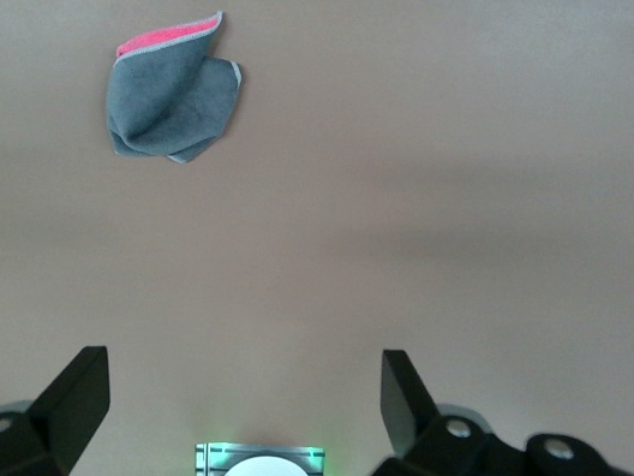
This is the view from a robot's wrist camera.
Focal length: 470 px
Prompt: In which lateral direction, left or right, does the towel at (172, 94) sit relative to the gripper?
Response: left

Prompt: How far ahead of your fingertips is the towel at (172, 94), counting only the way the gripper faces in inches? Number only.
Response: 14.8

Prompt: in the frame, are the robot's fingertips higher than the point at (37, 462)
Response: yes

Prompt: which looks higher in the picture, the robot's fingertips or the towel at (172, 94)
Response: the towel at (172, 94)

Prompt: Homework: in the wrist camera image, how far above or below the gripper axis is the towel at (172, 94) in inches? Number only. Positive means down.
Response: -4.9

